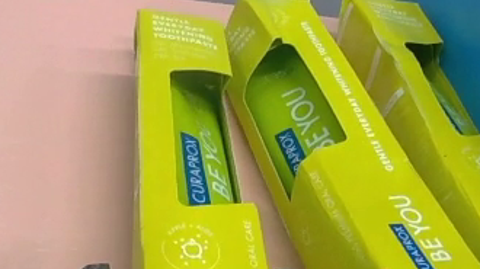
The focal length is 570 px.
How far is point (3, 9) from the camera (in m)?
0.274
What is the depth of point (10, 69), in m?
0.245
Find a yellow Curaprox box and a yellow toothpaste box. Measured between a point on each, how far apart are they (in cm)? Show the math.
Yellow Curaprox box: at (477, 173), depth ~ 20.0 cm
Yellow toothpaste box: at (374, 239), depth ~ 16.8 cm
Gap in the image plane ~ 5.2 cm
Depth gap = 20.0 - 16.8 = 3.2 cm
Straight-line distance = sqrt(gap in the image plane**2 + depth gap**2) = sqrt(5.2**2 + 3.2**2) = 6.1 cm
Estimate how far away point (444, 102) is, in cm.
24.1
